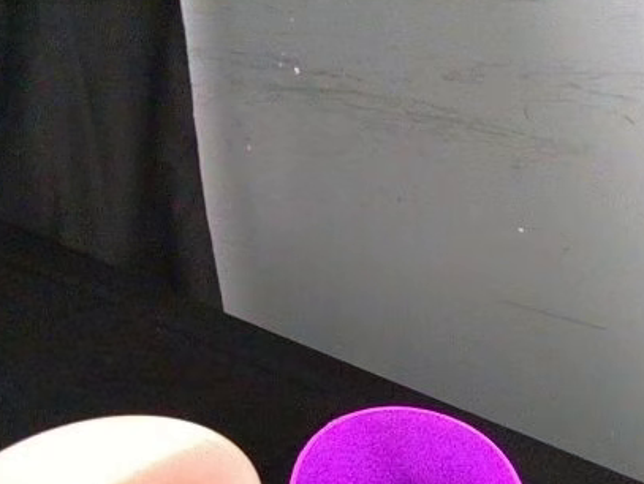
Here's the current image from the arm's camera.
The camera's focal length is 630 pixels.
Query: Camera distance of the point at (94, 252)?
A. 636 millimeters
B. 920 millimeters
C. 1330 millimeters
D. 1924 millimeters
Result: B. 920 millimeters
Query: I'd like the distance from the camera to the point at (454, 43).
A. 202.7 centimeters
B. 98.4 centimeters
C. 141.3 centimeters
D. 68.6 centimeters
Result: D. 68.6 centimeters
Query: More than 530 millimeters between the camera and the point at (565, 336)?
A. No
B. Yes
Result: B. Yes
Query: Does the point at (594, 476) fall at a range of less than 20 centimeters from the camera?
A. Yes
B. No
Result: B. No
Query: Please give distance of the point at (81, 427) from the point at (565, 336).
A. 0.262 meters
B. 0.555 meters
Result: B. 0.555 meters
